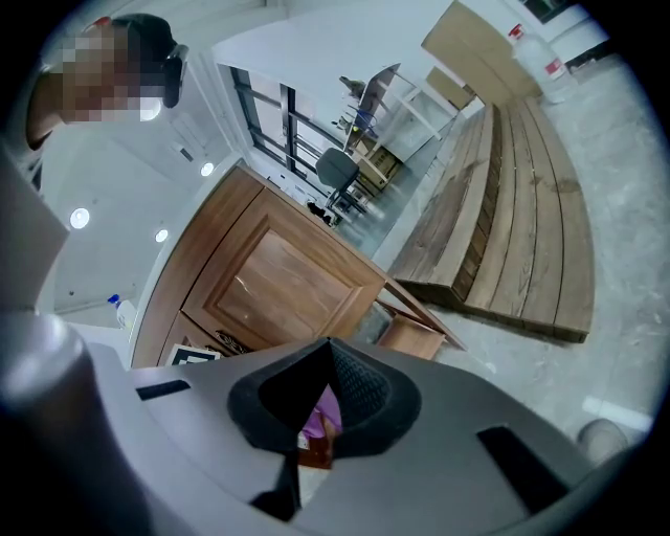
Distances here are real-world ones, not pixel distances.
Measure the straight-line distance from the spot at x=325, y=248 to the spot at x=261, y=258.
It's about 11.0 cm.

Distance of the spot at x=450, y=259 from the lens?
It's 40.9 cm away.

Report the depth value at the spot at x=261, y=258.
Close to 25.4 cm.

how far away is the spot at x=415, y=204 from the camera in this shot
Close to 74.4 cm.

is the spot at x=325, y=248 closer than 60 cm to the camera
Yes.

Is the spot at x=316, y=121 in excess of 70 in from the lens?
Yes.

